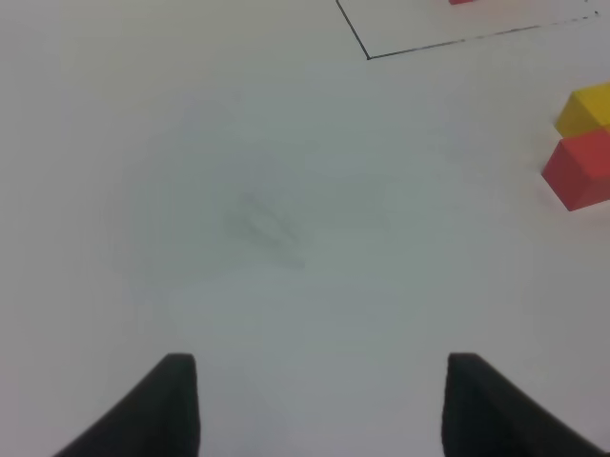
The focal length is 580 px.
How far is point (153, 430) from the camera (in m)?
0.092
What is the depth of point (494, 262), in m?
0.411
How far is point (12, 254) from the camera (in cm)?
40.2
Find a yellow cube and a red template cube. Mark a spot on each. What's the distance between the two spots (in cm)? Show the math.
Yellow cube: pixel (585, 113), depth ≈ 45.2 cm
Red template cube: pixel (577, 170), depth ≈ 41.8 cm
Gap in the image plane ≈ 5.3 cm
Depth gap = 45.2 − 41.8 = 3.4 cm
Total distance = √(gap in the image plane² + depth gap²) = √(5.3² + 3.4²) = 6.3 cm
